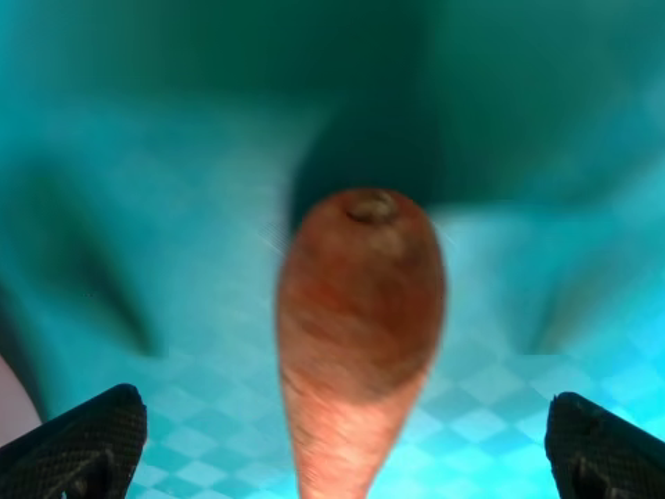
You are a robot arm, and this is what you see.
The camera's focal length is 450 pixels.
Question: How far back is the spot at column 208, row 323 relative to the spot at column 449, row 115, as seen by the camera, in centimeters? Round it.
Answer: 3 cm

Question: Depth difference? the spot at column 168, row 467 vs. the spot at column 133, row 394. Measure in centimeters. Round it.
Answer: 4 cm

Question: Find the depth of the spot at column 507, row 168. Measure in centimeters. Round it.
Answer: 8 cm

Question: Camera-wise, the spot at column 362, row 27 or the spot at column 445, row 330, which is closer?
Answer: the spot at column 362, row 27

